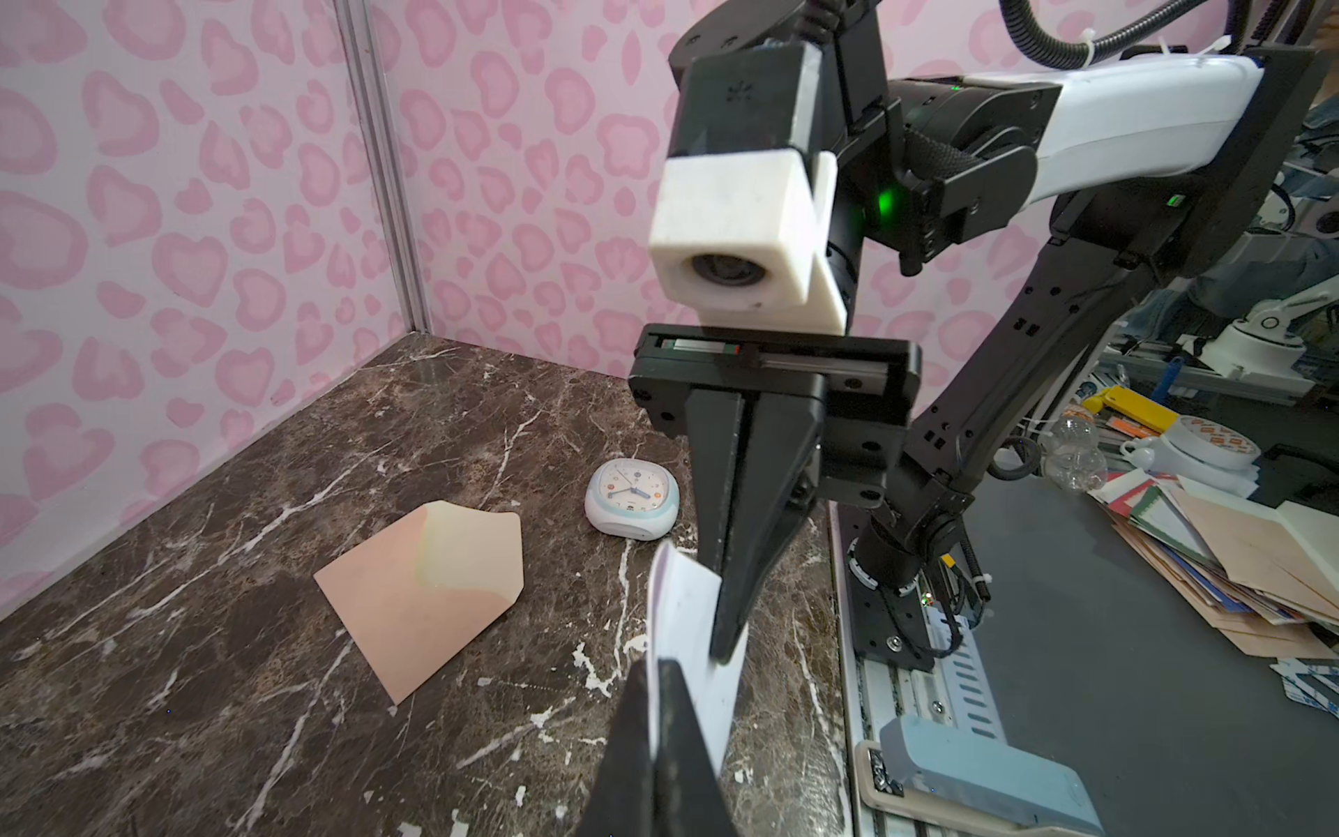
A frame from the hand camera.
To move the envelope onto the spot of the clock by the shortest path, which way does it go in the image, left or right? Right
To swap the envelope and the clock, which way should someone at the camera slide the clock, right or left? Left
